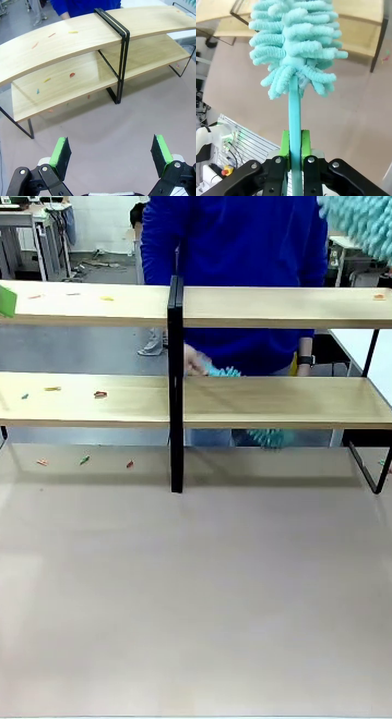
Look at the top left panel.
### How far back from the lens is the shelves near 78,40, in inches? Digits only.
15.1

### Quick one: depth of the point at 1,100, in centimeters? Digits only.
115.1

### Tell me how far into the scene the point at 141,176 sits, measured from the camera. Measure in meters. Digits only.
0.490

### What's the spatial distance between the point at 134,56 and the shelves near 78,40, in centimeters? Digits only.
29.8

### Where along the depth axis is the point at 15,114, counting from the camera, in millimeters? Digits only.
471

